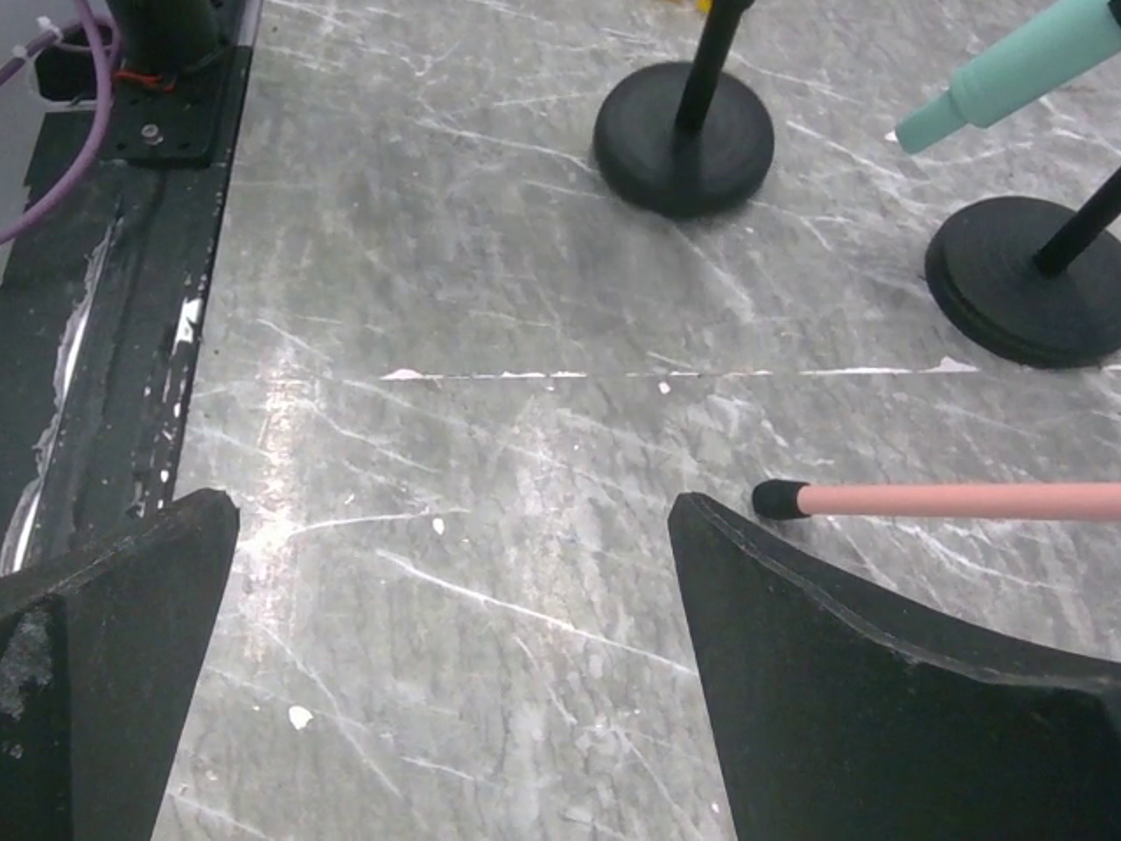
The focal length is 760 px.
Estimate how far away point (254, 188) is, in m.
0.476
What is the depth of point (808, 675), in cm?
8.9
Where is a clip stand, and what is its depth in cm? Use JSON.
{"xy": [682, 141], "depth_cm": 45.9}
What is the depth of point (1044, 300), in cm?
41.7
